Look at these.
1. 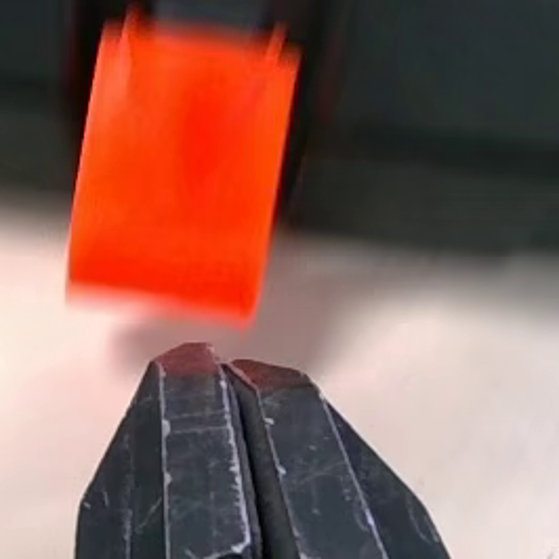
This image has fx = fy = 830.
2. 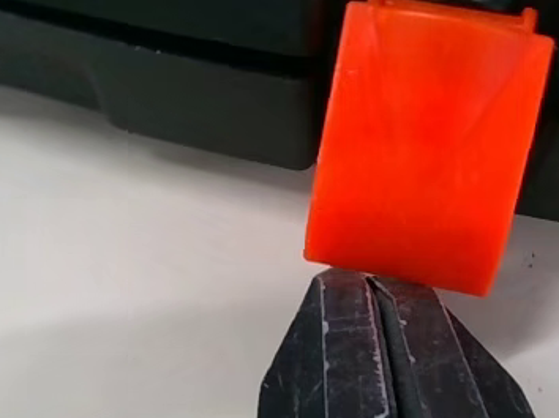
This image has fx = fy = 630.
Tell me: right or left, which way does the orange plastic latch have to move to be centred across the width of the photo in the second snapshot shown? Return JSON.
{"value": "left"}

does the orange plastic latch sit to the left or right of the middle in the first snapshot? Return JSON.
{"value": "left"}

